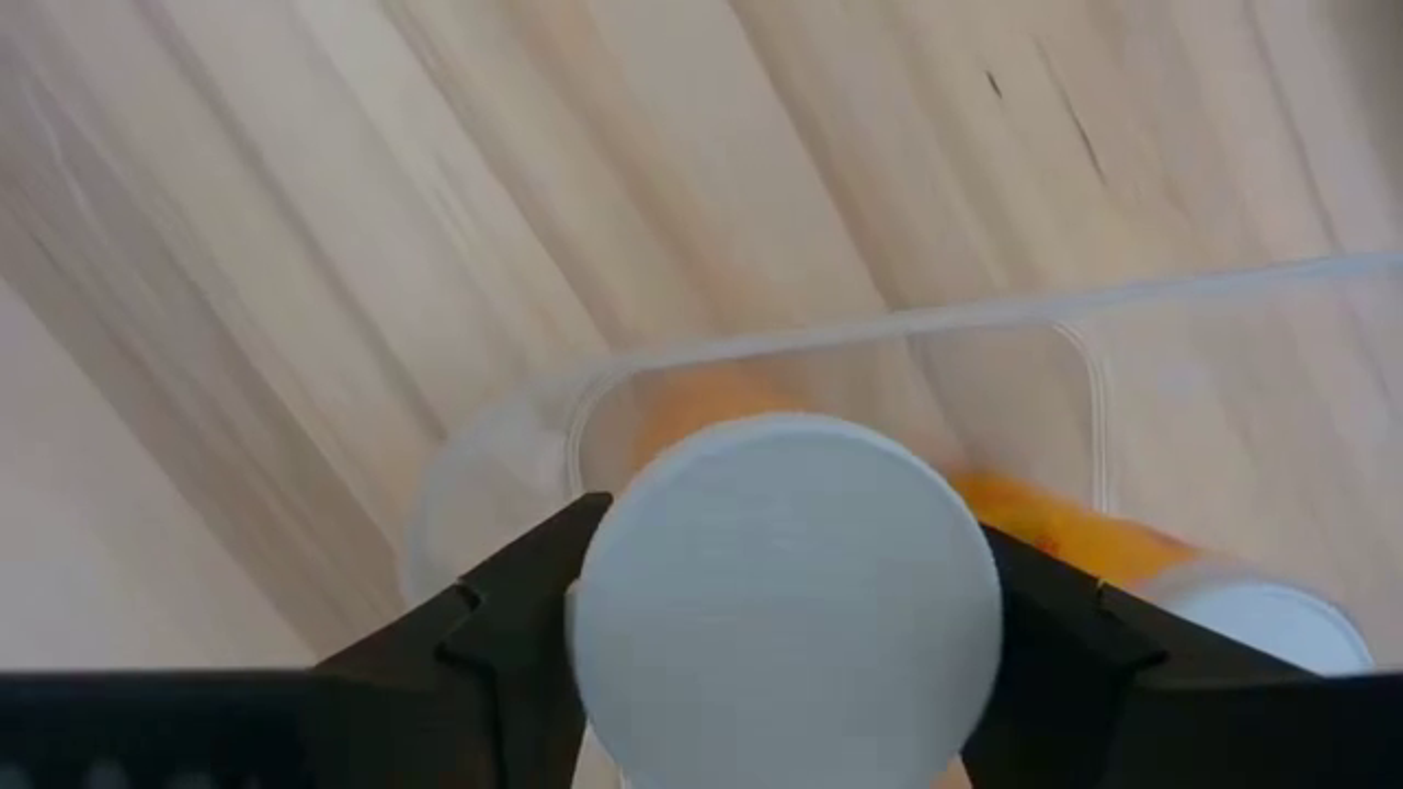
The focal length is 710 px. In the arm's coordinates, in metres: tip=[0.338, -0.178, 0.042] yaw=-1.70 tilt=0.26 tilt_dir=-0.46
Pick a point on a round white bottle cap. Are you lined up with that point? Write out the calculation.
Round white bottle cap: pixel (783, 597)
Spot straight below the gripper: (764, 521)
Error right in the picture: about -0.004 m
Error up in the picture: about 0.002 m
Picture right, in the arm's axes = (cos(yaw), sin(yaw)) = (cos(-1.70), sin(-1.70)) = (-0.129, -0.992)
Picture up, in the arm's axes = (-sin(yaw), cos(yaw)) = (0.992, -0.129)
Move = error right * picture right + error up * picture up = -0.004 * (-0.129, -0.992) + 0.002 * (0.992, -0.129) = (0.003, 0.004) m
Target = tip + move = (0.338, -0.178) + (0.003, 0.004) = (0.341, -0.174) m
Distance to move = sqrt(0.003^2 + 0.004^2) = 0.005 m
Lined up (within 0.02 m)? 0.005 < 0.02, so yes
